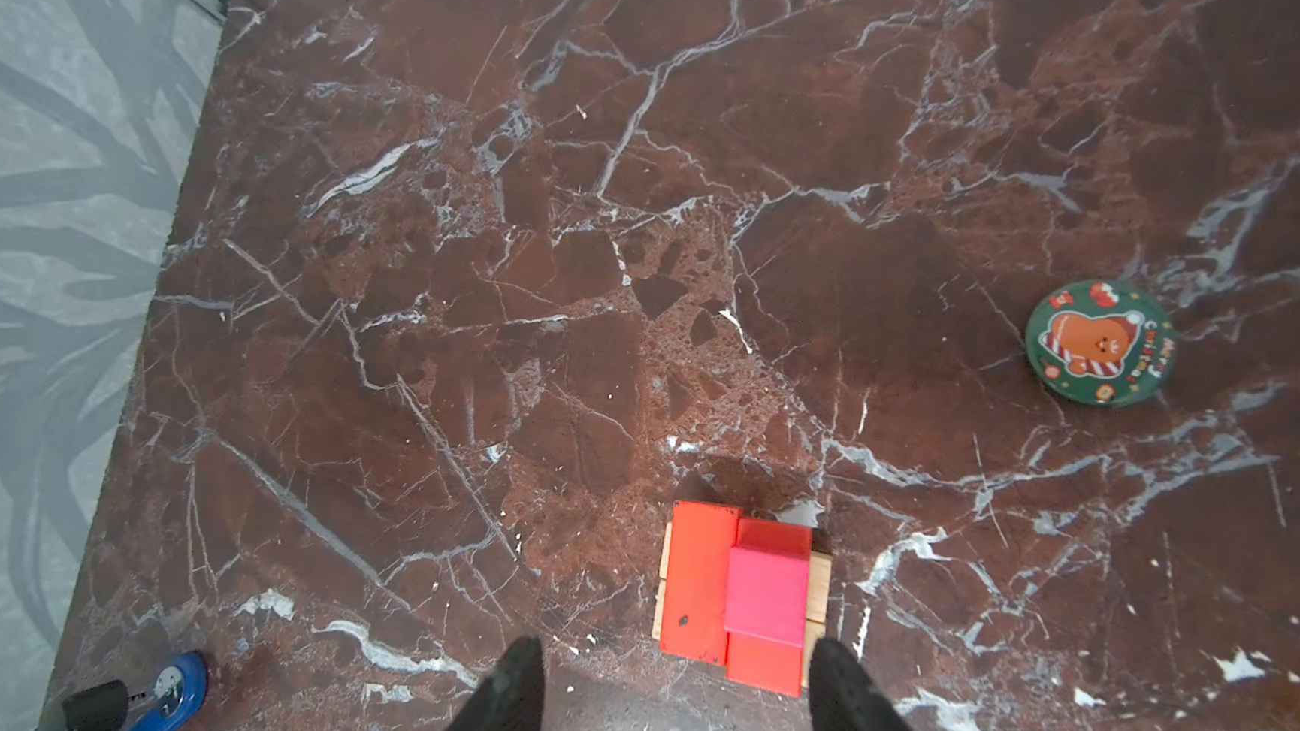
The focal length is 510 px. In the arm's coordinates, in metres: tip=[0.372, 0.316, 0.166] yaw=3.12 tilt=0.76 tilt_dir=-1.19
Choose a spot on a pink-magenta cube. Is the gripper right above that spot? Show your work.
Pink-magenta cube: pixel (766, 608)
Where the gripper would land: (763, 576)
Offset right in the image ≈ 0.000 m
Offset up in the image ≈ -0.010 m
Image right, in the arm's axes = (cos(yaw), sin(yaw)) = (cos(3.12), sin(3.12)) = (-1.000, 0.022)
Image up, in the arm's axes = (-sin(yaw), cos(yaw)) = (-0.022, -1.000)
Move = offset right × image right + offset up × image up = 0.000 × (-1.000, 0.022) + (-0.010) × (-0.022, -1.000) = (0.000, 0.010) m
Target = tip + move = (0.372, 0.316) + (0.000, 0.010) = (0.372, 0.326) m
Length of the move = √(0.000² + 0.010²) = 0.010 m
Lined up (within 0.02 m)? 0.010 < 0.02, so yes
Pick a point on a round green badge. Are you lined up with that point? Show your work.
Round green badge: pixel (1101, 339)
Where the gripper would land: (763, 576)
Offset right in the image ≈ 0.133 m
Offset up in the image ≈ 0.086 m
Image right, in the arm's axes = (cos(yaw), sin(yaw)) = (cos(3.12), sin(3.12)) = (-1.000, 0.022)
Image up, in the arm's axes = (-sin(yaw), cos(yaw)) = (-0.022, -1.000)
Move = offset right × image right + offset up × image up = 0.133 × (-1.000, 0.022) + 0.086 × (-0.022, -1.000) = (-0.135, -0.083) m
Target = tip + move = (0.372, 0.316) + (-0.135, -0.083) = (0.237, 0.233) m
Length of the move = √((-0.135)² + (-0.083)²) = 0.158 m
Lined up (within 0.02 m)? 0.158 ≥ 0.02, so no
